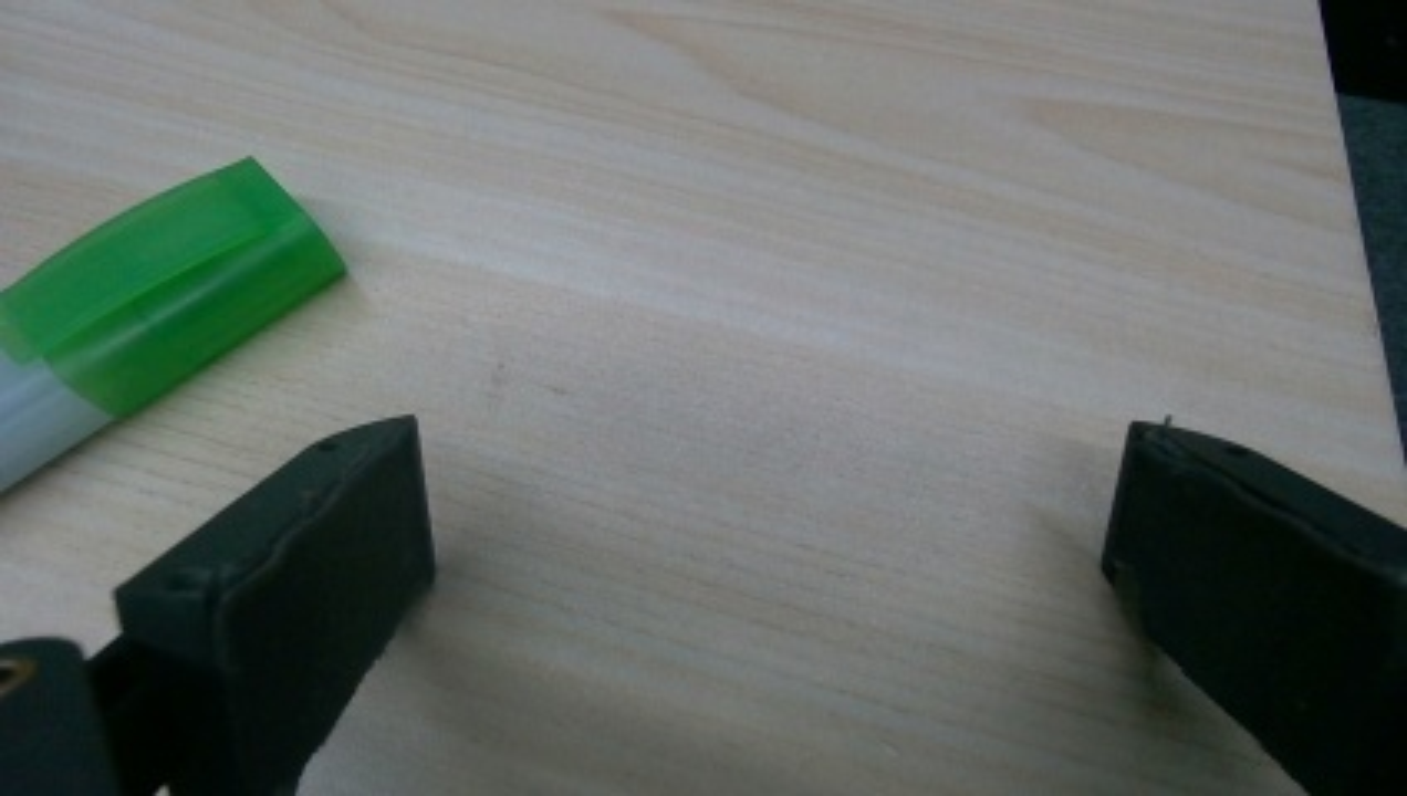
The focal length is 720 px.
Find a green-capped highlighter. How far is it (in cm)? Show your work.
Pixel: (214, 257)
Edges: (82, 241), (176, 382)
Span in the image = sqrt((176 - 82)**2 + (382 - 241)**2) = 169 px
True span ~ 2.4 cm
Distance = focal length * true span / span in the image = 720 * 2.4 / 169 = 10.2 cm
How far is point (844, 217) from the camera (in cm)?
12.8
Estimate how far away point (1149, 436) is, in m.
0.08
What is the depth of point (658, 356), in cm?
11.5
